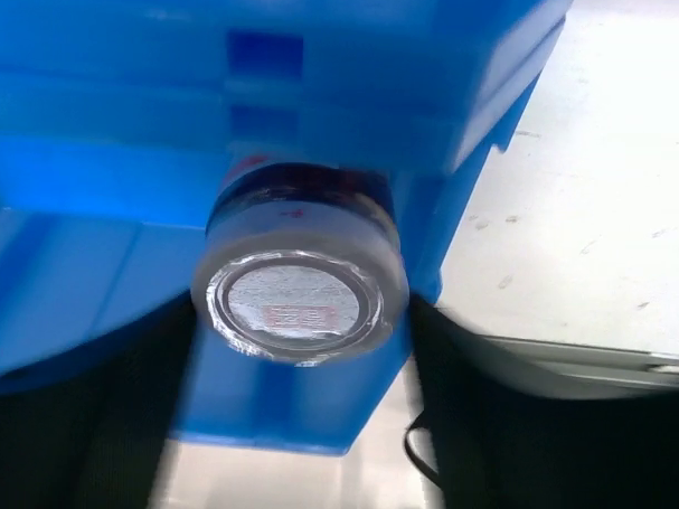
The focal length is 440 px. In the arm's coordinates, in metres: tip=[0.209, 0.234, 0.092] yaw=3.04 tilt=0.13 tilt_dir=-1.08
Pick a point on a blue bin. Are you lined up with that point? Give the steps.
Blue bin: pixel (115, 86)
Going straight down, the gripper lands at: (302, 295)
Gap right in the image ≈ -0.024 m
Gap up in the image ≈ 0.087 m
Image right, in the arm's axes = (cos(yaw), sin(yaw)) = (cos(3.04), sin(3.04)) = (-0.995, 0.101)
Image up, in the arm's axes = (-sin(yaw), cos(yaw)) = (-0.101, -0.995)
Move = gap right × image right + gap up × image up = -0.024 × (-0.995, 0.101) + 0.087 × (-0.101, -0.995) = (0.015, -0.089) m
New position = tip + move = (0.209, 0.234) + (0.015, -0.089) = (0.224, 0.145) m
Distance to move = √(0.015² + (-0.089)²) = 0.090 m
Lined up (within 0.02 m)? 0.090 ≥ 0.02, so no
